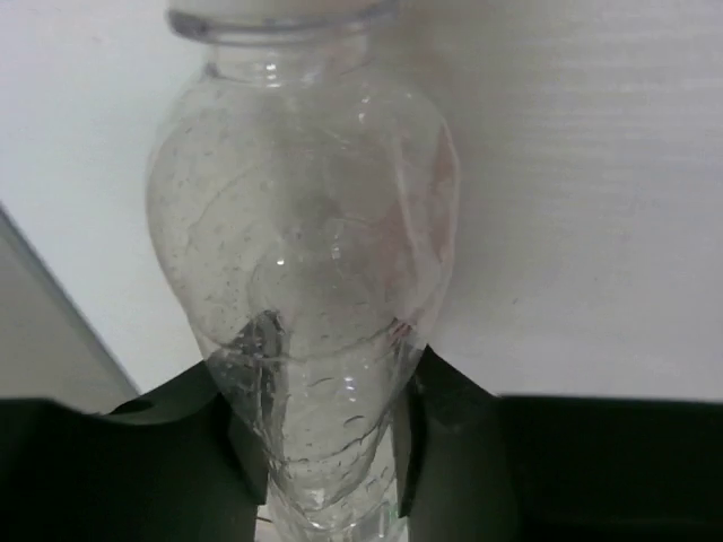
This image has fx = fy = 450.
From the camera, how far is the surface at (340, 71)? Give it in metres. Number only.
0.106

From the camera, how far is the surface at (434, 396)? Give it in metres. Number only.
0.079

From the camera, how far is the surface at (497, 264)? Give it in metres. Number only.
0.140

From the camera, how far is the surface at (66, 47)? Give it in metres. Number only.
0.125

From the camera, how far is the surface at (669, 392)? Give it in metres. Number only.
0.160

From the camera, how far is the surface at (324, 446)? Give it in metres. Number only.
0.105

